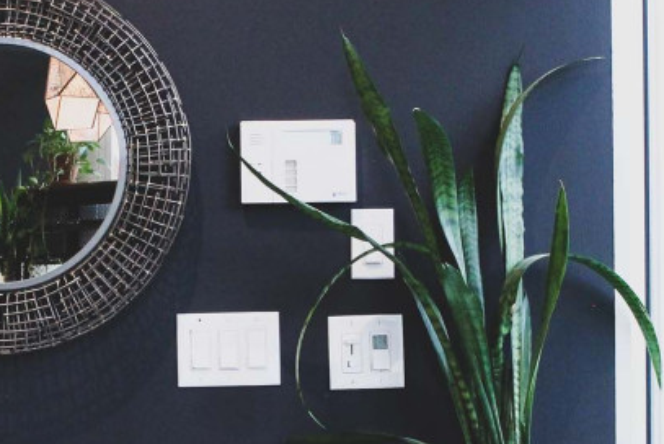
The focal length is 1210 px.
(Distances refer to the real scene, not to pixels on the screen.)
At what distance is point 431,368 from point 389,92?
0.54 metres

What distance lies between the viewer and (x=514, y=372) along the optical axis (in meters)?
2.25

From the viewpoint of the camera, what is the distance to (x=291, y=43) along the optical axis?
2395 millimetres

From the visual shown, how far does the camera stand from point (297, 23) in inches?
94.5

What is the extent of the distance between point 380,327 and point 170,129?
0.55 meters

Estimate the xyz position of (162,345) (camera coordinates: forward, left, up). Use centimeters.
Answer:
(231, 33, -24)

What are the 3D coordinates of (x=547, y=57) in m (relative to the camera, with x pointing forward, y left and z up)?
(2.46, -0.41, 0.31)

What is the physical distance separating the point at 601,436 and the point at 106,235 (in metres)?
1.03

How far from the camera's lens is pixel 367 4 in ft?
7.95

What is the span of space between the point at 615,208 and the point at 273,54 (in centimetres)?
73

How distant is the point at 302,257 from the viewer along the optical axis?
236cm

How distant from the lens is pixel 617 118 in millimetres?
2472

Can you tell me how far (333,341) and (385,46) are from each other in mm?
581

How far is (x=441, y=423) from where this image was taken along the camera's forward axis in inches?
93.6

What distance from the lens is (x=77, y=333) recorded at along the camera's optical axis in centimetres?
225

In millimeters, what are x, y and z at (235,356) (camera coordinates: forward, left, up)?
(2323, 185, -259)

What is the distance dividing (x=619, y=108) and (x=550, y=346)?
1.57ft

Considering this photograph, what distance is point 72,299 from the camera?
2.25 m
